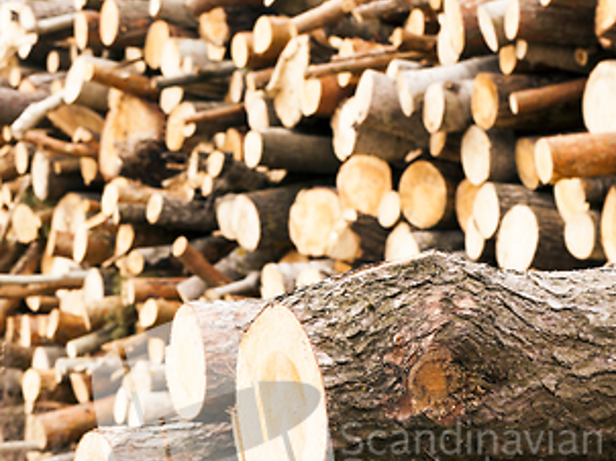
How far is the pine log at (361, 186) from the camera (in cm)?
1035.9
